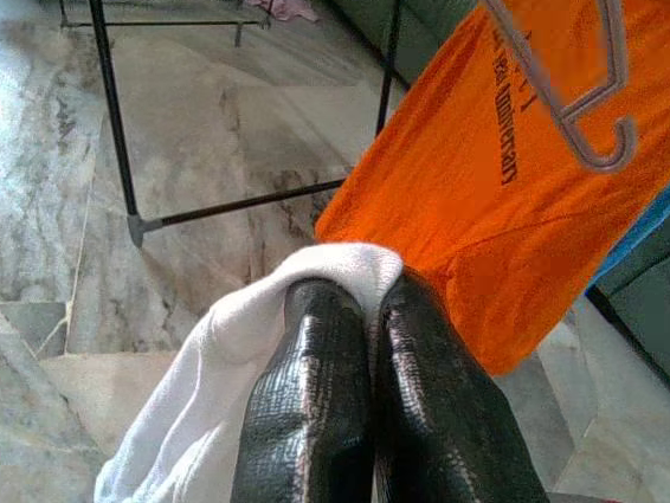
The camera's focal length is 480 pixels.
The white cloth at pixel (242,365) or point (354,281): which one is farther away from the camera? the white cloth at pixel (242,365)
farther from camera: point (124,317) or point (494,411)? point (124,317)
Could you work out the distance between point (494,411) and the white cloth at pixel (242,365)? about 6.1 cm
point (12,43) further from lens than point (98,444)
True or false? true
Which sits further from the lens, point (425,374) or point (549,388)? point (549,388)
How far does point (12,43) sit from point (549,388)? about 140.8 cm
